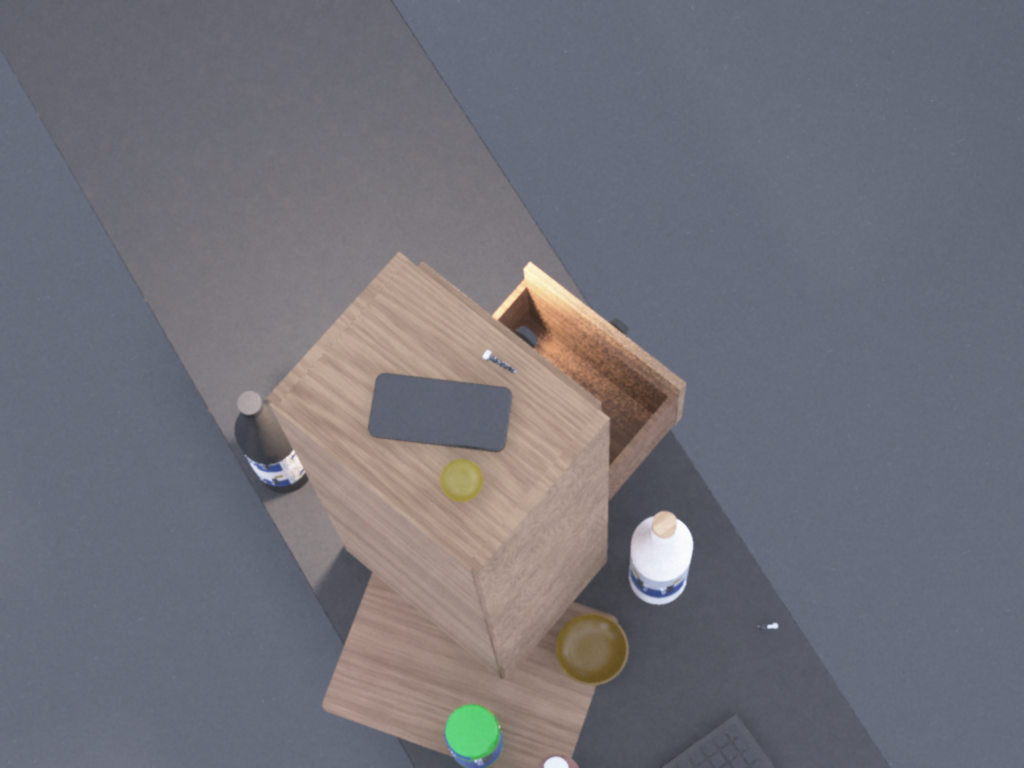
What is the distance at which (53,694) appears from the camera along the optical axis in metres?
3.639

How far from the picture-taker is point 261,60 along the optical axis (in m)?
2.983

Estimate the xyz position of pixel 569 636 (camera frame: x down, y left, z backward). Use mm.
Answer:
(332, -75, -2708)

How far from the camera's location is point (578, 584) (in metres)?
2.669

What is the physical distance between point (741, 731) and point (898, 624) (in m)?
1.032

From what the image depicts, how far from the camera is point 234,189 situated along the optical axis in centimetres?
292.5

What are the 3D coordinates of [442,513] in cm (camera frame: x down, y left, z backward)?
(13.0, 7.0, -207.2)

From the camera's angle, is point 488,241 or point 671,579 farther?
point 488,241

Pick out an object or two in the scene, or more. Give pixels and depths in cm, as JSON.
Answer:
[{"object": "bottle", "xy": [660, 558], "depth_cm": 252.1}]

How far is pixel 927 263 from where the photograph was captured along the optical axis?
3812mm

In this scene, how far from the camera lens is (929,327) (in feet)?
12.386

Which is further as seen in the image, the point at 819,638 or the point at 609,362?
the point at 819,638

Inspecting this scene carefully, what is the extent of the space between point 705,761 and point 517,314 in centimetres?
62.3

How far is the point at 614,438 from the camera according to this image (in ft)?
8.542

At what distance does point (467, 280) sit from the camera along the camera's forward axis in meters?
2.870

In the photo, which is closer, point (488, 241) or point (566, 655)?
point (566, 655)

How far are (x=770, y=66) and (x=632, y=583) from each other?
1550 mm

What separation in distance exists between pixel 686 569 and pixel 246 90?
3.167 feet
